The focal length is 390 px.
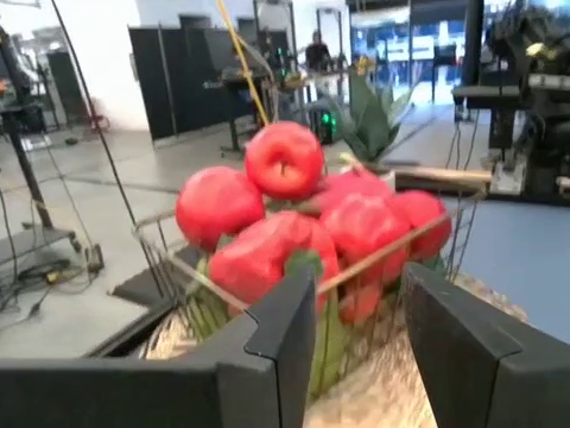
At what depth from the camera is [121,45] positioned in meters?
5.23

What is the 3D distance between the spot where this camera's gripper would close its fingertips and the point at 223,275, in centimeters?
14.6

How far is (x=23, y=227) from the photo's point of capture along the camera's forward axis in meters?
2.90

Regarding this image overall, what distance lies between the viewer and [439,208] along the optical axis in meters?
0.33

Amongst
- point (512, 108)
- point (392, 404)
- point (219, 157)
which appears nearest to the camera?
point (392, 404)

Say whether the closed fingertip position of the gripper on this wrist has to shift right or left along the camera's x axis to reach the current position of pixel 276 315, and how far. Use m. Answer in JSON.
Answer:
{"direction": "left", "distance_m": 0.022}

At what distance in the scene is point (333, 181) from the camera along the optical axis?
1.349ft

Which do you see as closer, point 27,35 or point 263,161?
point 263,161

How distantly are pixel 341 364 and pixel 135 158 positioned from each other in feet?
17.01

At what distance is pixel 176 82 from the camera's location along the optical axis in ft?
17.27

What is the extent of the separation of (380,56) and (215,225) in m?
4.97

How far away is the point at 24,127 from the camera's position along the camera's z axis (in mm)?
2339

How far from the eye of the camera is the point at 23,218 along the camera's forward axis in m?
3.09

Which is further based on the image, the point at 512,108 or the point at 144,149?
the point at 144,149

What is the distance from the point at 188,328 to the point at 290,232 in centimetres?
23.1

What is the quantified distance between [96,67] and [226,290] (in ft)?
19.96

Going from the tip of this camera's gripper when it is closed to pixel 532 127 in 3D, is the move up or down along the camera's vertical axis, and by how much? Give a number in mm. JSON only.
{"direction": "up", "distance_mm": 161}

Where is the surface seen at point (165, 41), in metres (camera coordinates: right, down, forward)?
(-1.508, -2.204, 5.070)

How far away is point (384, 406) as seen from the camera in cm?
28.9

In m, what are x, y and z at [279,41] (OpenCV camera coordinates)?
(-0.058, -2.195, 4.925)

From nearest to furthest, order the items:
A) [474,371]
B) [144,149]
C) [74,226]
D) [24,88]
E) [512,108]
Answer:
1. [474,371]
2. [512,108]
3. [24,88]
4. [74,226]
5. [144,149]

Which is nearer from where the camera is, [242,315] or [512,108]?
[242,315]

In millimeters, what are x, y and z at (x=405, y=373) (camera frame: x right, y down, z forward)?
(102, 135, 315)

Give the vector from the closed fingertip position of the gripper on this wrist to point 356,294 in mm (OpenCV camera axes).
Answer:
(36, 42, 188)

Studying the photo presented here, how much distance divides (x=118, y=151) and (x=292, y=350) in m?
5.78

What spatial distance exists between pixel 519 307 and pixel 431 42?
4971mm

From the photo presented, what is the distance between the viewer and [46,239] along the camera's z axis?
263.8cm
